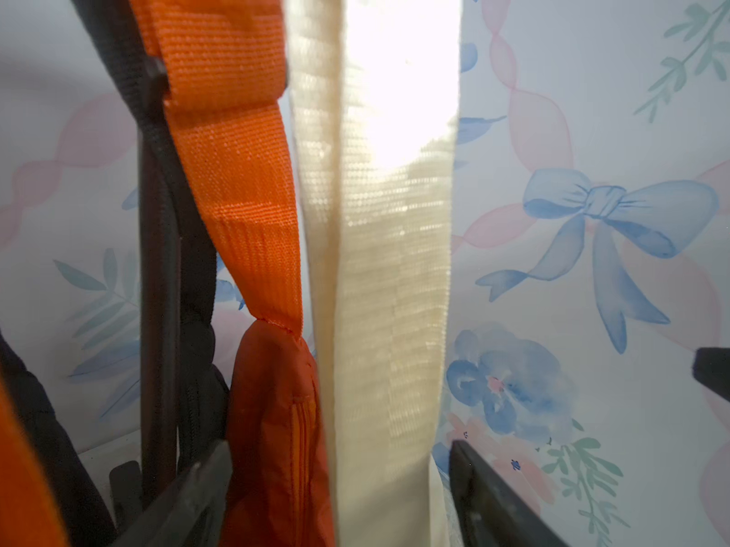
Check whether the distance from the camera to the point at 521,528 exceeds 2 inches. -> Yes
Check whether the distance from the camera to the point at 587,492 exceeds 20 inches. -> No
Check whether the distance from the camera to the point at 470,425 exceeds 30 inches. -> No
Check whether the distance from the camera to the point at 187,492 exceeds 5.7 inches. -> No
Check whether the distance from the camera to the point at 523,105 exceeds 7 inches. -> Yes
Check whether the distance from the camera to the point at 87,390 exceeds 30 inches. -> No
